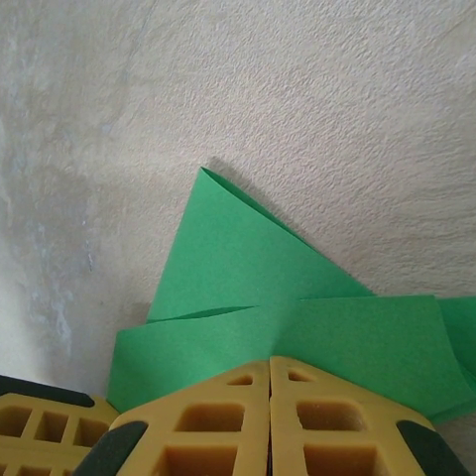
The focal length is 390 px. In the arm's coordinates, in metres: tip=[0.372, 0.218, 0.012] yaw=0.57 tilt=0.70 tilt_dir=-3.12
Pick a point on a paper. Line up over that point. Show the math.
Paper: pixel (245, 295)
Spot straight below the gripper: (276, 374)
Gap right in the picture ≈ -0.008 m
Gap up in the picture ≈ 0.019 m
Picture right, in the arm's axes = (cos(yaw), sin(yaw)) = (cos(0.57), sin(0.57)) = (0.842, 0.540)
Picture up, in the arm's axes = (-sin(yaw), cos(yaw)) = (-0.540, 0.842)
Move = gap right × picture right + gap up × picture up = -0.008 × (0.842, 0.540) + 0.019 × (-0.540, 0.842) = (-0.017, 0.012) m
Goal = tip + move = (0.372, 0.218) + (-0.017, 0.012) = (0.355, 0.230) m
Length of the move = √((-0.017)² + 0.012²) = 0.021 m
Lined up to begin with (within 0.02 m)? 0.021 ≥ 0.02, so no
